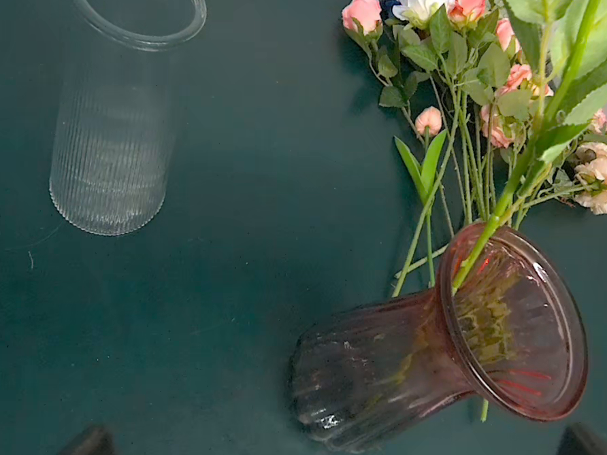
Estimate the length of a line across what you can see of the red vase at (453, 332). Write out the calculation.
Real span ≈ 20.8 cm
Opposite edges: (294, 358), (578, 312)
Span in the image = √((578 - 294)² + (358 - 312)²) = 288 px
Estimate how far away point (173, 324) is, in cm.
36.0
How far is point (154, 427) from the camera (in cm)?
32.4
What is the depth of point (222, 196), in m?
0.431
